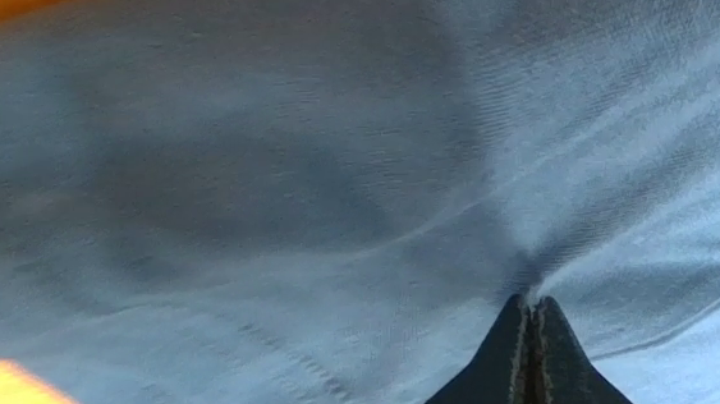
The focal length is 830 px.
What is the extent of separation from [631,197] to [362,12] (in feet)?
0.18

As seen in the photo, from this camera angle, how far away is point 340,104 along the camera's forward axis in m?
0.10

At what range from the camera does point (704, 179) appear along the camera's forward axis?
4.87 inches

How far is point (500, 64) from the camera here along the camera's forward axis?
0.10 meters

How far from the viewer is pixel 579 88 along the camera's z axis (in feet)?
0.34

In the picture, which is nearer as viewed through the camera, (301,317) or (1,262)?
(1,262)

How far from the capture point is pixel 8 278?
4.74 inches

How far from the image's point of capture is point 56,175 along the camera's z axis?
0.356 ft

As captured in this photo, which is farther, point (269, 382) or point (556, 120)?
point (269, 382)

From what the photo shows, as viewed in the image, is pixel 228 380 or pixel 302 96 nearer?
pixel 302 96

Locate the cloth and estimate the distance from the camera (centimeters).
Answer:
[706,64], 10.2 centimeters

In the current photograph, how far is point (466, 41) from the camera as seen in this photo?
0.316 feet

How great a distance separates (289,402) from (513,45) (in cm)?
9.6

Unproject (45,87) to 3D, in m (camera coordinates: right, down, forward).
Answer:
(-0.032, -0.012, 0.097)

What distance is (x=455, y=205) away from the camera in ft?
0.40

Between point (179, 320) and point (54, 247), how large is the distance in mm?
28

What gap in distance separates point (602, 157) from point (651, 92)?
0.01m

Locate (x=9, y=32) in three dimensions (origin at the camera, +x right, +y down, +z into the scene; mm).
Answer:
(-34, -17, 92)
